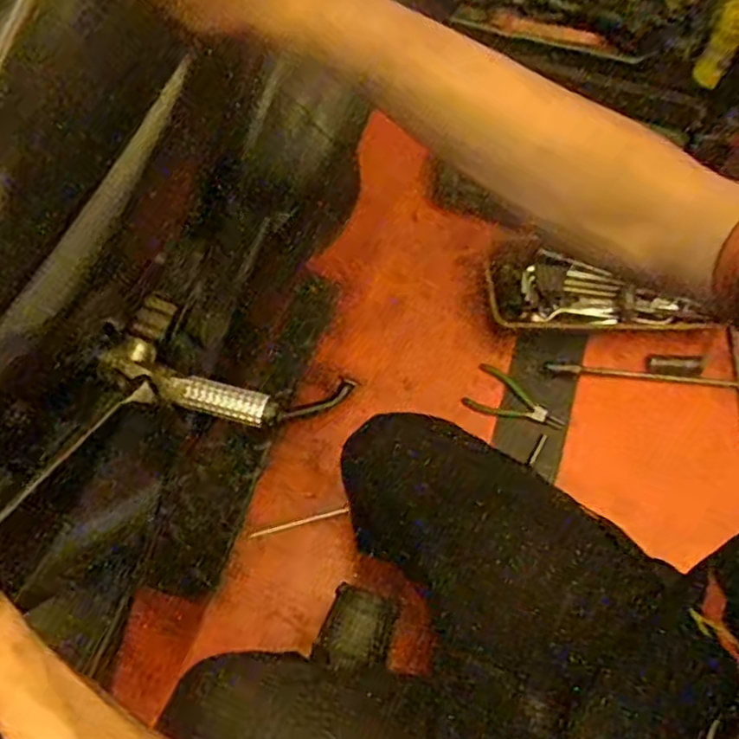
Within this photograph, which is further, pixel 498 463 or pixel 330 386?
pixel 330 386

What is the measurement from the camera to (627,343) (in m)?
0.977

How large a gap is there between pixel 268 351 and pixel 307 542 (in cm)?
25.7

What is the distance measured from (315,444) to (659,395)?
0.496m

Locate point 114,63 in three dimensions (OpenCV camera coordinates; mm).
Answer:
(-148, -177, 395)

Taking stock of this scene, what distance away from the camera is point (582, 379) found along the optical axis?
99.0cm

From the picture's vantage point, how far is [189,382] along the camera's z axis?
1.691 feet

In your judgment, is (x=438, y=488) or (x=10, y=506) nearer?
(x=10, y=506)

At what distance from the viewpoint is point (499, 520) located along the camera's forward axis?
0.646 m

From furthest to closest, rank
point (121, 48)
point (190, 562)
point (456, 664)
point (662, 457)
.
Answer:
point (662, 457) → point (190, 562) → point (456, 664) → point (121, 48)

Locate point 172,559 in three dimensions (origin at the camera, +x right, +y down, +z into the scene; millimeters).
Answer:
(-247, 238, 855)

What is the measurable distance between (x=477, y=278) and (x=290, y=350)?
11.14 inches

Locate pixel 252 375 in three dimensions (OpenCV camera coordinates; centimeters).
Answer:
(-15.8, 0.8, 92.2)

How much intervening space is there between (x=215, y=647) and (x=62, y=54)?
66.8 cm

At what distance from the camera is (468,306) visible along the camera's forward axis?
97.7cm

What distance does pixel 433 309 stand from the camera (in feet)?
3.203

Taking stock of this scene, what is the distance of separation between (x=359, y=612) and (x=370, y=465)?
18.0cm

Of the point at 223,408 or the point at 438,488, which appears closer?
the point at 223,408

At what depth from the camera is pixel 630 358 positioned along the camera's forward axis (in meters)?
0.981

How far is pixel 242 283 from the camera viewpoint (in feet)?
2.941

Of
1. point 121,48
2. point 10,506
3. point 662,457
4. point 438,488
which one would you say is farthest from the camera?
point 662,457

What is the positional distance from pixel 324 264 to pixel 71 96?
552mm

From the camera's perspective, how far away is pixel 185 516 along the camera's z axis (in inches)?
34.70
